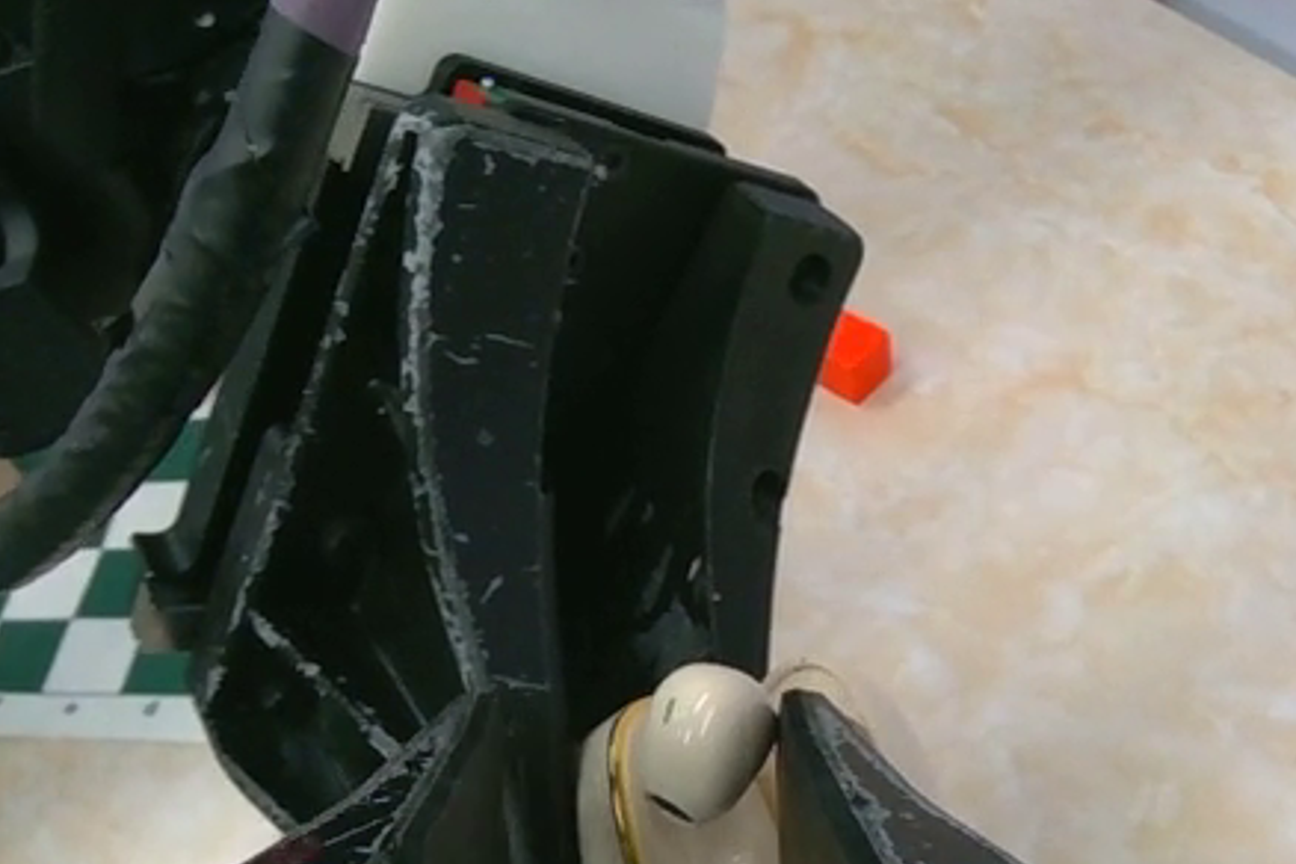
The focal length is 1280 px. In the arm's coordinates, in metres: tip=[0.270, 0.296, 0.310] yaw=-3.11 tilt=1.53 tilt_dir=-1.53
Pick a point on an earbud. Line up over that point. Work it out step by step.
Earbud: pixel (705, 729)
Going straight down, the gripper lands at: (642, 723)
Offset right in the image: about 0.007 m
Offset up in the image: about -0.002 m
Image right, in the arm's axes = (cos(yaw), sin(yaw)) = (cos(-3.11), sin(-3.11)) = (-1.000, -0.032)
Image up, in the arm's axes = (-sin(yaw), cos(yaw)) = (0.032, -1.000)
Move = offset right * image right + offset up * image up = 0.007 * (-1.000, -0.032) + (-0.002) * (0.032, -1.000) = (-0.007, 0.002) m
New position = tip + move = (0.270, 0.296) + (-0.007, 0.002) = (0.263, 0.298) m
Distance to move = sqrt((-0.007)^2 + 0.002^2) = 0.007 m
Already lined up (within 0.02 m)? 0.007 < 0.02, so yes
